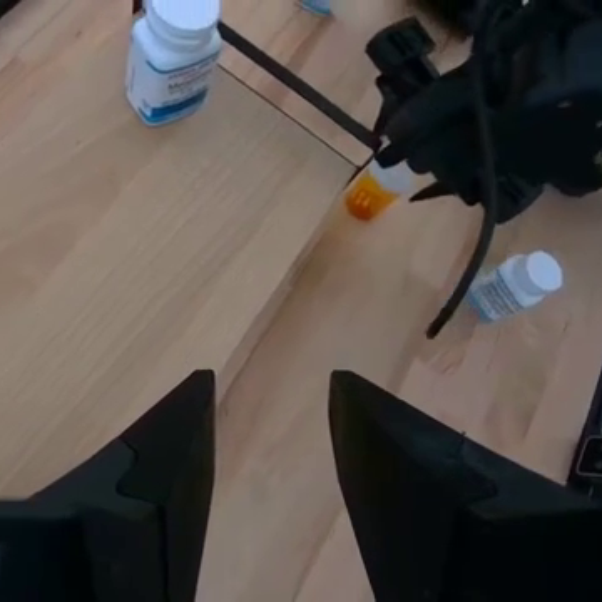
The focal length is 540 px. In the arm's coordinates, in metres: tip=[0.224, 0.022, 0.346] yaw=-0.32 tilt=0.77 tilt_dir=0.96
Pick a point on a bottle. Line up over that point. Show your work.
Bottle: at (176, 44)
Where the gripper would land: (147, 476)
Offset right in the image ≈ -0.007 m (measured parallel to the ground, though from here the point appears right of the landing spot)
Offset up in the image ≈ 0.226 m
Image right, in the arm's axes = (cos(yaw), sin(yaw)) = (cos(-0.32), sin(-0.32)) = (0.949, -0.315)
Image up, in the arm's axes = (-sin(yaw), cos(yaw)) = (0.315, 0.949)
Move = offset right × image right + offset up × image up = -0.007 × (0.949, -0.315) + 0.226 × (0.315, 0.949) = (0.065, 0.217) m
Goal = tip + move = (0.224, 0.022) + (0.065, 0.217) = (0.289, 0.239) m
Length of the move = √(0.065² + 0.217²) = 0.227 m
Lined up to begin with (within 0.02 m)? 0.227 ≥ 0.02, so no
